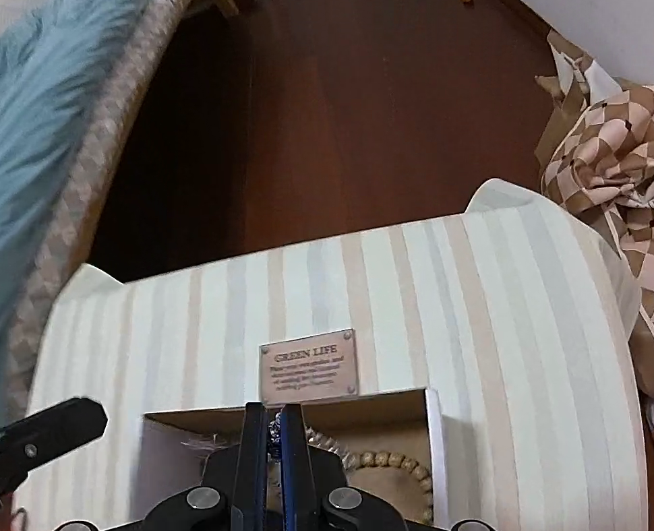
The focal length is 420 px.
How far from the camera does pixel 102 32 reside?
734mm

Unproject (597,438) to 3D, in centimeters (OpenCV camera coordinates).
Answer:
(17.0, 9.8, 20.0)

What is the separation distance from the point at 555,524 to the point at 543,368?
98mm

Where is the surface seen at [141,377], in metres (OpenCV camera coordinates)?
(-0.163, 0.098, 0.331)

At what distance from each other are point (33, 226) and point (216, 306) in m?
0.37

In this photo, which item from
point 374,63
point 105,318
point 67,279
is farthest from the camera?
point 374,63

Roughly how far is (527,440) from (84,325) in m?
0.42

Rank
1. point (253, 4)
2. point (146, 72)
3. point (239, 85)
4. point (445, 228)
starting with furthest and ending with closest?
point (253, 4), point (239, 85), point (146, 72), point (445, 228)

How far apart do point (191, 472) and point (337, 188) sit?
31.78 inches

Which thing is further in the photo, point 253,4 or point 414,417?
point 253,4

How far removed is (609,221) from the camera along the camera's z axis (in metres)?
0.50

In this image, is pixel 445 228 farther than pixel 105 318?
No

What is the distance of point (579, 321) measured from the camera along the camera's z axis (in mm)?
240

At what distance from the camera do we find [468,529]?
0.212ft

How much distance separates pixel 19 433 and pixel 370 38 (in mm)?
1492

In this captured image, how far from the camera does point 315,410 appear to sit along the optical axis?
212mm

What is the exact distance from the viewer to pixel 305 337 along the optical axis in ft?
0.98

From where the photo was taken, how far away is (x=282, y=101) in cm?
124.9

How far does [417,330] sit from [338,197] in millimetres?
722

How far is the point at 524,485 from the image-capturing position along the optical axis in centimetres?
20.2

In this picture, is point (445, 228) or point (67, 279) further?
point (67, 279)

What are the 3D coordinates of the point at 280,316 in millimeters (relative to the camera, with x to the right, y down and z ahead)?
(-36, 39, 317)

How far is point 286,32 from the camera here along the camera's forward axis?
152.7cm
